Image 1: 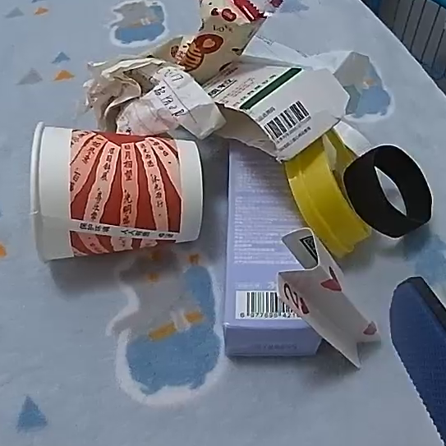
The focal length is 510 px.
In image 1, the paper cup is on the left.
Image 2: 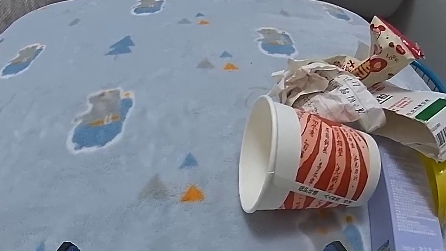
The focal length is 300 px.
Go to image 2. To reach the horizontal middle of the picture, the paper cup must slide left.
